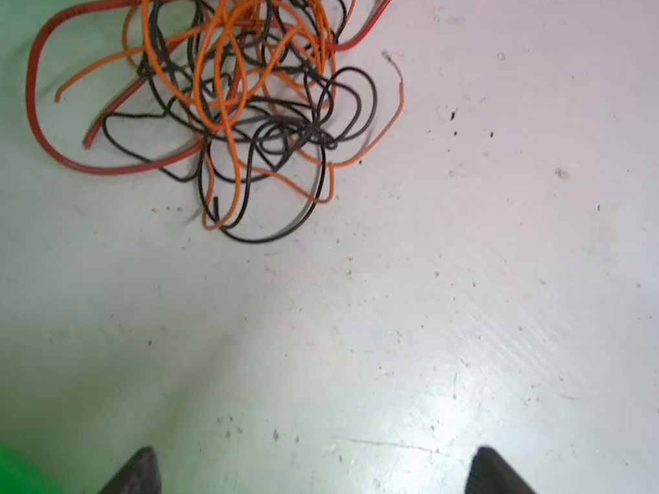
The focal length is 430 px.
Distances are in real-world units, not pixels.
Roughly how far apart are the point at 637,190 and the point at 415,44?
0.482ft

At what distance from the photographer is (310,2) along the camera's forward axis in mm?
216

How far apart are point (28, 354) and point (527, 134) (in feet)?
0.863

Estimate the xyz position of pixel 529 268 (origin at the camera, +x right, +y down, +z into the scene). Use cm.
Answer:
(10.3, 1.0, 22.9)

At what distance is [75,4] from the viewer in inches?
8.05

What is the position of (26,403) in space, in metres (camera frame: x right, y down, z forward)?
(-0.124, 0.059, 0.174)

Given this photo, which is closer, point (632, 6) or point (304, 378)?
point (304, 378)

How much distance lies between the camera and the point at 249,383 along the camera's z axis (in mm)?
193

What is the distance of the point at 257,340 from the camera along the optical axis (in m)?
0.197

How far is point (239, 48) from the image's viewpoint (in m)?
0.208

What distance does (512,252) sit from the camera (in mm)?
229

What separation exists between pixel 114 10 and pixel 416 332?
210mm

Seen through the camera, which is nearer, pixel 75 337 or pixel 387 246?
pixel 75 337

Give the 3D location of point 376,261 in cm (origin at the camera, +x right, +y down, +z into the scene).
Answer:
(2.3, 0.6, 21.4)

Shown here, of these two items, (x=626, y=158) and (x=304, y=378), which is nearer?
(x=304, y=378)

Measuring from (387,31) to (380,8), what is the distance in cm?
1.2

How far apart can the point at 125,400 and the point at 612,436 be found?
231 mm

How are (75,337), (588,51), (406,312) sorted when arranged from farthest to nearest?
(588,51), (406,312), (75,337)

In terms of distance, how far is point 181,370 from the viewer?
0.188m

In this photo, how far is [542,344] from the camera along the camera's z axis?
223 millimetres

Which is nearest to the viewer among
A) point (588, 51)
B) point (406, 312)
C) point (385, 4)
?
point (406, 312)

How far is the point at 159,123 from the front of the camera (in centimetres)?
20.3

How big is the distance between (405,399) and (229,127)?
0.475 feet
